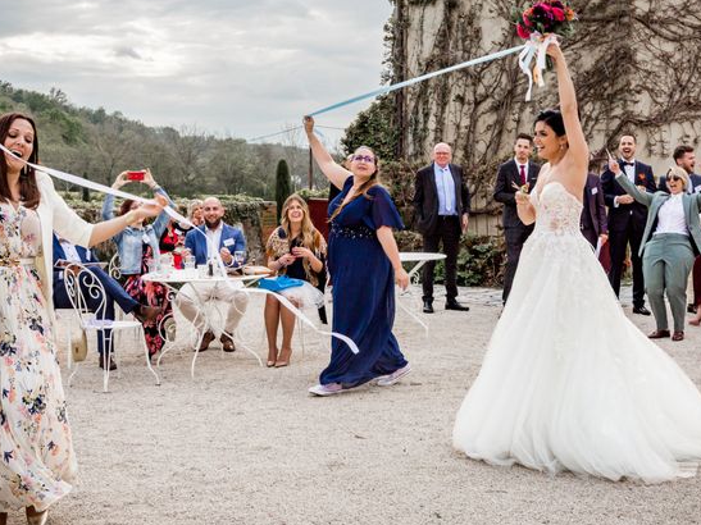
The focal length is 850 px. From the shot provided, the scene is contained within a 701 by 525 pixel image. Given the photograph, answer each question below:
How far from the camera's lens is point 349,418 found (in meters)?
5.65

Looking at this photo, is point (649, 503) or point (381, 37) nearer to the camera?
point (649, 503)

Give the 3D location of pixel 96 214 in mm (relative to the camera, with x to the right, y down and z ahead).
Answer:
(-3947, -749, 13374)

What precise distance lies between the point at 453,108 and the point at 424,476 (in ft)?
37.9

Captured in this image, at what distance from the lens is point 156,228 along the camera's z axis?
27.9 ft

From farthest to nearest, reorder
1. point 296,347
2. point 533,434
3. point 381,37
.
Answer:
point 381,37
point 296,347
point 533,434

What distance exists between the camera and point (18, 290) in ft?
11.9

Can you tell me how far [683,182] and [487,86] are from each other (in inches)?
264

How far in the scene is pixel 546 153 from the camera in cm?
480

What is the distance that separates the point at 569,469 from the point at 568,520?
0.69 meters

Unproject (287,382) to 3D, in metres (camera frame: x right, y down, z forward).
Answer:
(-0.51, 0.97, 6.96)

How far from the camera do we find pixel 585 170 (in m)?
4.67

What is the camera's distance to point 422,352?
8.02 metres

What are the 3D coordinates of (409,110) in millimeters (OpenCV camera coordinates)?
(1110, -2860, 16021)

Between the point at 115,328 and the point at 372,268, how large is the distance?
2149 mm

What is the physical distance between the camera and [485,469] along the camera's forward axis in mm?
4433

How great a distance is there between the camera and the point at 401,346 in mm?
8431

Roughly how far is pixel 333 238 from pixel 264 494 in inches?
109

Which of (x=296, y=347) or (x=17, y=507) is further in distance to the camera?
(x=296, y=347)

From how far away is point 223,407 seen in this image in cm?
607

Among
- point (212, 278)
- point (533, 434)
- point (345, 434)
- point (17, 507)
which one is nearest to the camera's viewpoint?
point (17, 507)

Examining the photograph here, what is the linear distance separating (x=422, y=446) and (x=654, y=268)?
440cm
